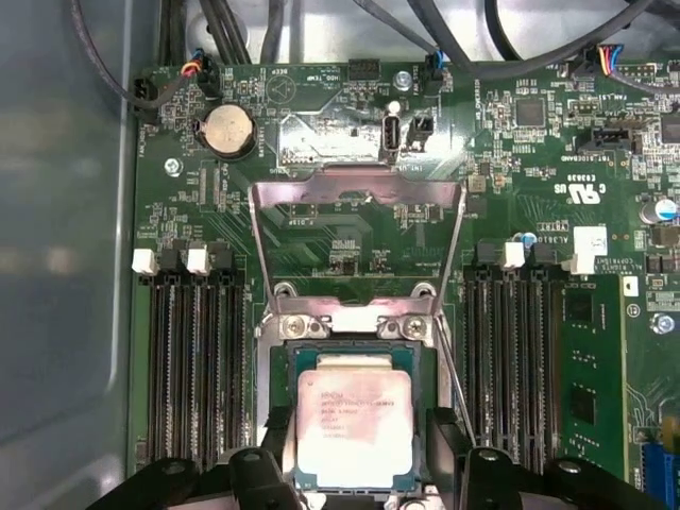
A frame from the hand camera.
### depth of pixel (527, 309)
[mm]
About 162 millimetres

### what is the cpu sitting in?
the cpu is sitting in the socket on the motherboard, between the two banks of memory slots.

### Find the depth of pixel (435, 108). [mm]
About 172 millimetres

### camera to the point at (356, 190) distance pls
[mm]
About 170 millimetres

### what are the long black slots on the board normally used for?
they're normally used to hold sticks of ram.

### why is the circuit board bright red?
it isn't red, the board is green.

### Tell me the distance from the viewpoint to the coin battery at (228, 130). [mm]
About 168 millimetres

